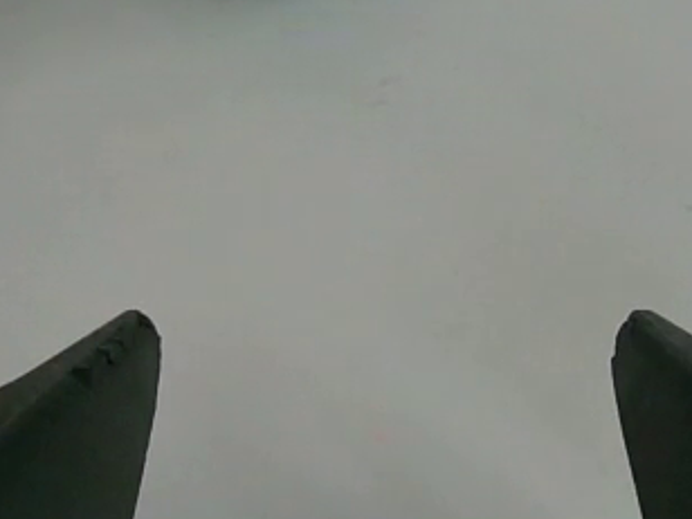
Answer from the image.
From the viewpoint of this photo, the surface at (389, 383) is 41.0 cm away.
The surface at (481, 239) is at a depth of 43.3 cm.
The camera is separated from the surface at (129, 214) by 49.5 cm.
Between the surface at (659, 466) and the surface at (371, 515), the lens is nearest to the surface at (659, 466).
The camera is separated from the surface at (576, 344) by 39.6 cm.
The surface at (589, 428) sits 37.7 cm from the camera.
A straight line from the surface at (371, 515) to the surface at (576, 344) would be 11.7 cm long.
